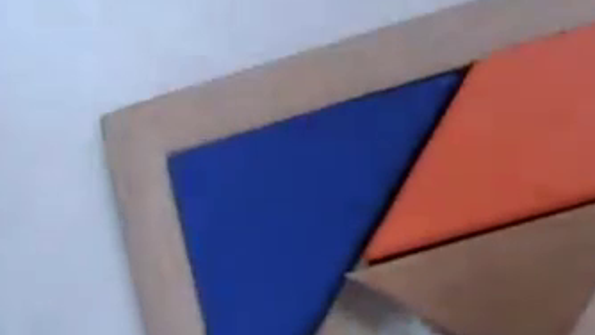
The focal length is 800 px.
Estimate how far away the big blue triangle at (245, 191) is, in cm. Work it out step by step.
Physical span ≈ 3.3 cm
Endpoints: (181, 153), (356, 256)
Span in pixels = √((356 - 181)² + (256 - 153)²) = 203 px
Depth = focal length × physical span / span in pixels = 800 × 3.3 / 203 = 13.0 cm
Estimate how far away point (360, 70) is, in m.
0.127
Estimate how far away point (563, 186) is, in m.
0.121
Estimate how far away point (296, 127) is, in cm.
12.7
